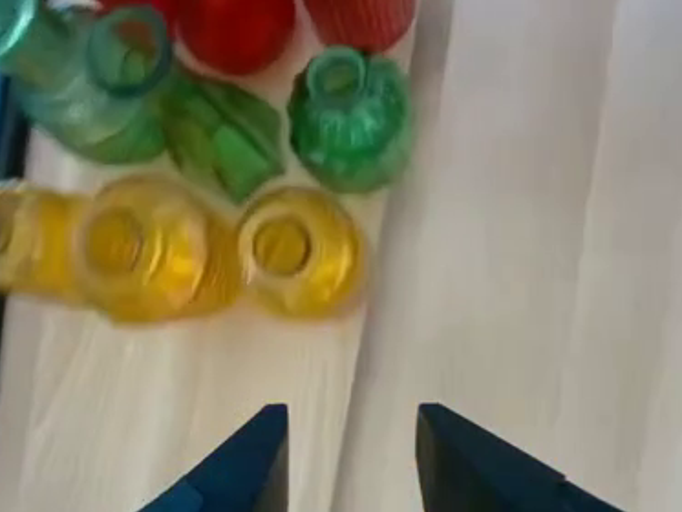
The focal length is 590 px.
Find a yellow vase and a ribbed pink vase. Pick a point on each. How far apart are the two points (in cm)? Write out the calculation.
Yellow vase: at (300, 236), depth ≈ 24.9 cm
Ribbed pink vase: at (353, 19), depth ≈ 29.6 cm
Offset in the image plane ≈ 12.0 cm
Depth offset = 29.6 - 24.9 = 4.7 cm
Distance = sqrt(offset in the image plane^2 + depth offset^2) = sqrt(12.0^2 + 4.7^2) = 12.9 cm
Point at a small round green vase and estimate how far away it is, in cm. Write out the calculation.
Pixel: (350, 108)
Opposite edges: (291, 126), (413, 112)
Size in the image = sqrt((413 - 291)^2 + (126 - 112)^2) = 123 px
Physical size ≈ 5.9 cm
Depth = focal length * physical size / size in the image = 590 * 5.9 / 123 = 28.3 cm
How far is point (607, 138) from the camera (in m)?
0.338
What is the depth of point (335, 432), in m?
0.328
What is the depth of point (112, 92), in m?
0.225
